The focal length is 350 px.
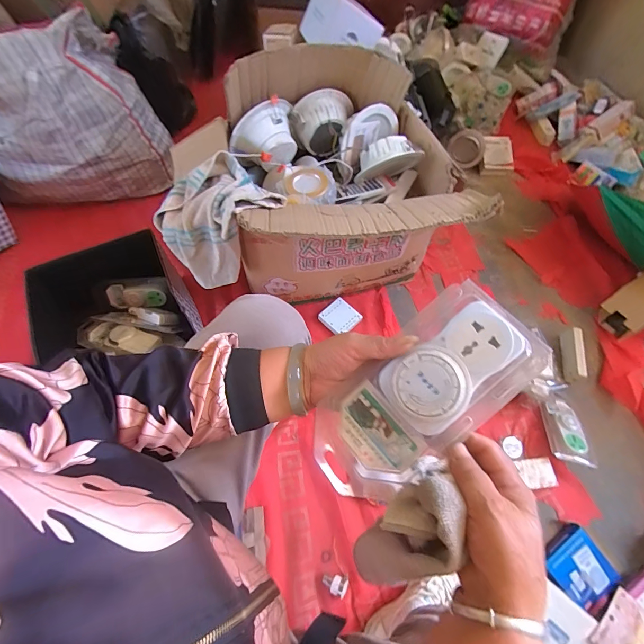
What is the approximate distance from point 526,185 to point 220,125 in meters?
1.085

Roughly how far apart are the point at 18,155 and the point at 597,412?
5.617 feet

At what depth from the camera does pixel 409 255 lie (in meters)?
0.860

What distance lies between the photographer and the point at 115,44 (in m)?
1.007

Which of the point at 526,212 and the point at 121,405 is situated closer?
the point at 121,405

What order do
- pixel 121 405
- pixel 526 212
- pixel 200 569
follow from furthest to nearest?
pixel 526 212 > pixel 121 405 > pixel 200 569

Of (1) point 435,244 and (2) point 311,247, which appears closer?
(2) point 311,247

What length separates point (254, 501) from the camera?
74.3 centimetres

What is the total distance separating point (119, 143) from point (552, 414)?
4.524 feet

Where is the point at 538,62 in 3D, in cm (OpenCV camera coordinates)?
(94.5, -113.3, 151.6)

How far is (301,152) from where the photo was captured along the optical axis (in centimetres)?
91.4

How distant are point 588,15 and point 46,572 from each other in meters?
2.370

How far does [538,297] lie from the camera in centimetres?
104.4

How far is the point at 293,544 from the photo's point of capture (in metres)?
0.700

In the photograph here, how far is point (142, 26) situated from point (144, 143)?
25.96 inches

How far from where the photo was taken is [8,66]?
779 millimetres

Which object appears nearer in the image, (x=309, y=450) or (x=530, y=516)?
(x=530, y=516)

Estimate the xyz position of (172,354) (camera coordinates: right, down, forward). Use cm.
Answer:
(-14.1, 3.0, 32.8)

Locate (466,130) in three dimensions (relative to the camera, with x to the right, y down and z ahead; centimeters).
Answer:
(51.9, -68.6, 124.4)

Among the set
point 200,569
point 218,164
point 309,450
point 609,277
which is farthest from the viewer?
point 609,277

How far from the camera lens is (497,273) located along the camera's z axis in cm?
109.3

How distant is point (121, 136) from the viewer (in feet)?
3.308

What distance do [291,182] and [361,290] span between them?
0.351 metres
